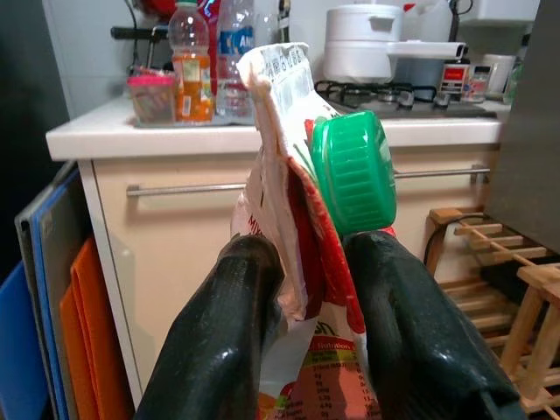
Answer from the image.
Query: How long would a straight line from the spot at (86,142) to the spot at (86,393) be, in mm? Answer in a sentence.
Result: The Euclidean distance from the spot at (86,142) to the spot at (86,393) measures 395 mm.
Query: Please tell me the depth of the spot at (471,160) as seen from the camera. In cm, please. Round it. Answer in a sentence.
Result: From where the picture was taken, the spot at (471,160) is about 65 cm away.
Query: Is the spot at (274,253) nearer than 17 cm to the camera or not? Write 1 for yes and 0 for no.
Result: 1
